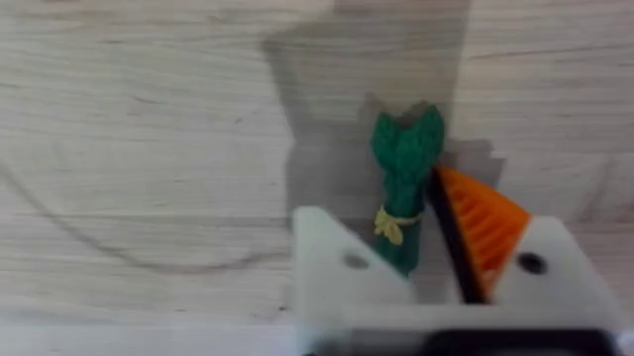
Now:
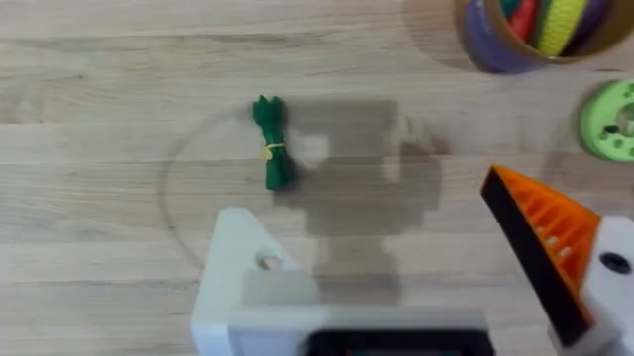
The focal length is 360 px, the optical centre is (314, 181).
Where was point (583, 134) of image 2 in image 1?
out of view
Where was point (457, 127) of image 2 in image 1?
out of view
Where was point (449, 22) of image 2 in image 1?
out of view
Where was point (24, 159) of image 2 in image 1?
out of view
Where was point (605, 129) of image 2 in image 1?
out of view
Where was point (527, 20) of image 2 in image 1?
out of view
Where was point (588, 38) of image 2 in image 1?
out of view
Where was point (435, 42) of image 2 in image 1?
out of view
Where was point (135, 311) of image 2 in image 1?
out of view
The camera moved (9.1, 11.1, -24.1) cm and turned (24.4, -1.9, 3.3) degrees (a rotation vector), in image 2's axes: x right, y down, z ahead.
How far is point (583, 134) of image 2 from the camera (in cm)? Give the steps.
In image 1: out of view, so can't triangulate
Depth by eye ~ 41.2 cm
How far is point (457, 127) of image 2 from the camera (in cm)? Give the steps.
In image 1: out of view, so can't triangulate
Depth by eye ~ 42.2 cm
